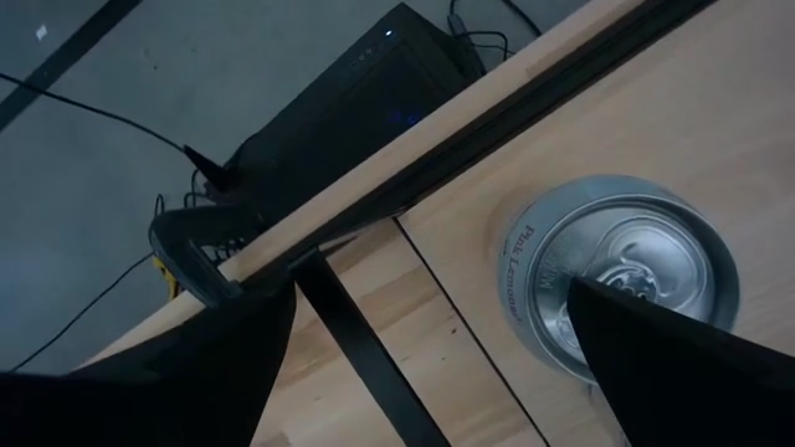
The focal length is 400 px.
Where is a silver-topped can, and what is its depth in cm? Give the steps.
Location: (609, 230)
Edges: (506, 310), (714, 231)
Apparent size = sqrt((714 - 506)^2 + (310 - 231)^2) = 222 px
True size ≈ 5.9 cm
Distance = focal length * true size / apparent size = 400 * 5.9 / 222 = 10.6 cm
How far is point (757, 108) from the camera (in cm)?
20.0
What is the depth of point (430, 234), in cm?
23.5
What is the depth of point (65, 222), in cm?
133.9
